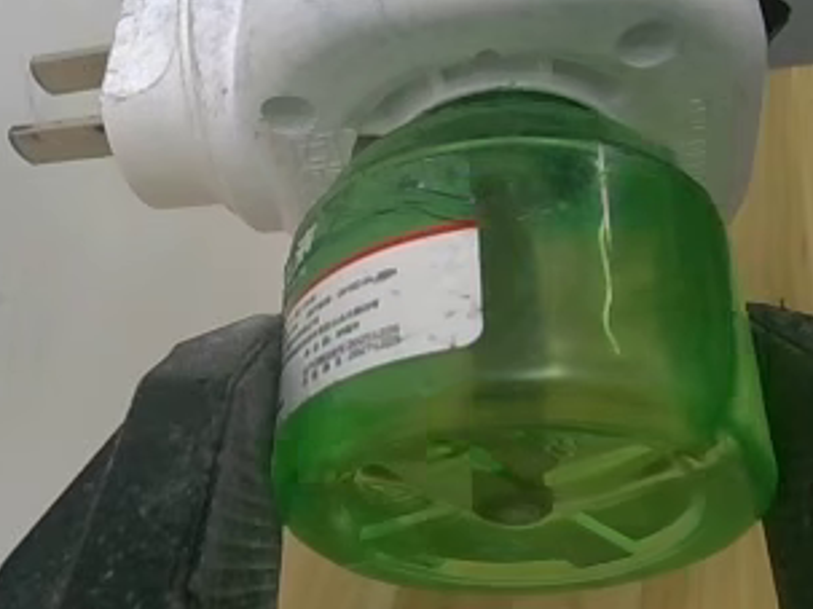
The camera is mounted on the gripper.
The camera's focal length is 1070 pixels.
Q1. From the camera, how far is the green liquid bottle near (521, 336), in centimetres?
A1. 7.3 cm or so.

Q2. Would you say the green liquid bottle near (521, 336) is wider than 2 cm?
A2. Yes.

